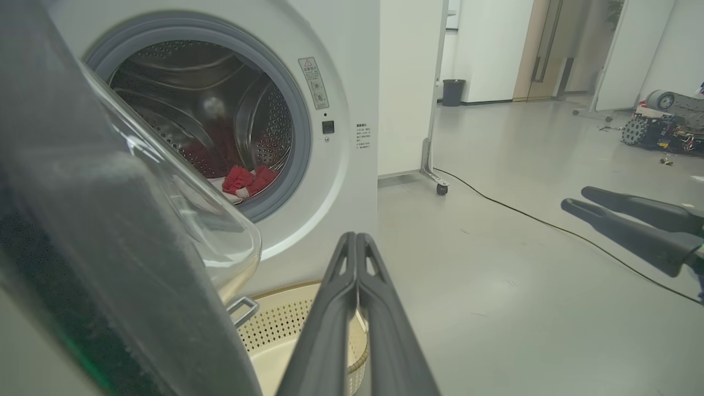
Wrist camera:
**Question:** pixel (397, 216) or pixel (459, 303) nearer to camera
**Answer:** pixel (459, 303)

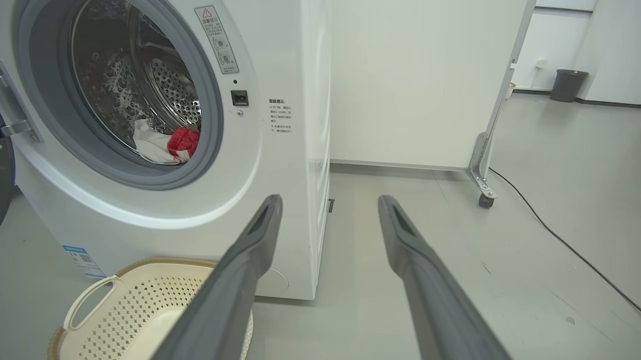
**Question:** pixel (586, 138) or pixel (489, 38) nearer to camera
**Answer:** pixel (489, 38)

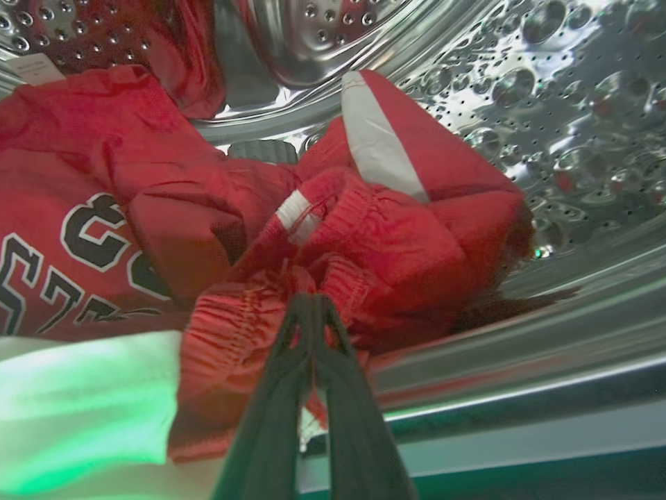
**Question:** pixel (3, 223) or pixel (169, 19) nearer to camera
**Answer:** pixel (3, 223)

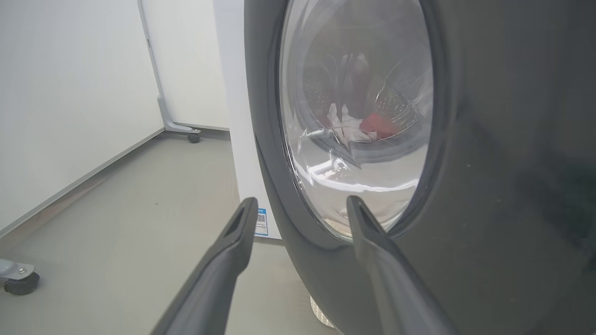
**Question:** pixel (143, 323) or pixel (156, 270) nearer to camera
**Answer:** pixel (143, 323)

